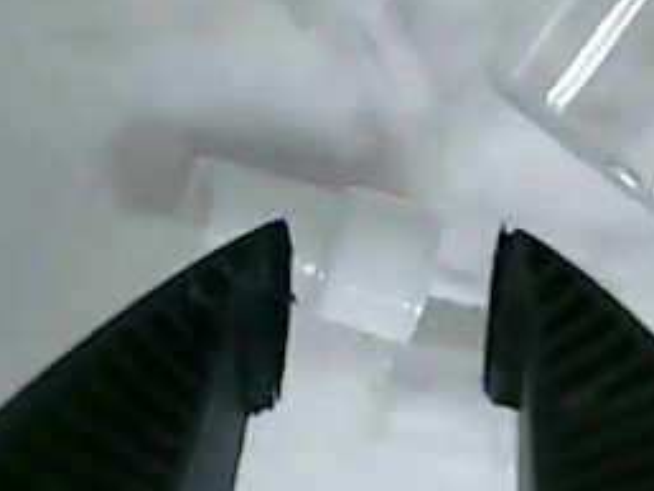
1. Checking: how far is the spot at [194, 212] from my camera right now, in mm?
Roughly 203 millimetres from the viewpoint.
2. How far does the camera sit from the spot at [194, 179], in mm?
201 millimetres, roughly.
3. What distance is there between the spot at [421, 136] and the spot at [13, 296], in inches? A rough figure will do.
About 3 inches, straight-line.
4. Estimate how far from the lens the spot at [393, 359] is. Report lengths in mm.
Looks like 222 millimetres.
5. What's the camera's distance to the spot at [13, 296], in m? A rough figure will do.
Depth: 0.21 metres.
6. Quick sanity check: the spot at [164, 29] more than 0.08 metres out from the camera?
Yes.
